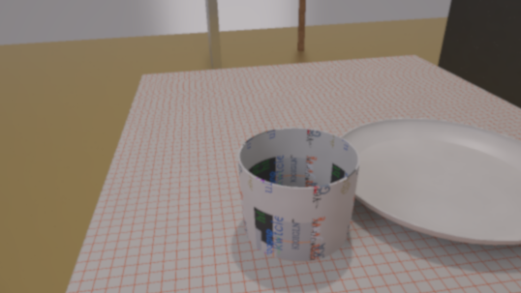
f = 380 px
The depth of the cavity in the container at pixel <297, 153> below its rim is 7.0 cm.
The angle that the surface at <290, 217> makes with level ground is 88 deg.
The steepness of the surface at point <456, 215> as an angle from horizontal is 0 deg.
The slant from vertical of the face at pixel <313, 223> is 2 deg.
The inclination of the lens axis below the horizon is 29 deg.
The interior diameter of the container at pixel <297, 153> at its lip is 9.7 cm.
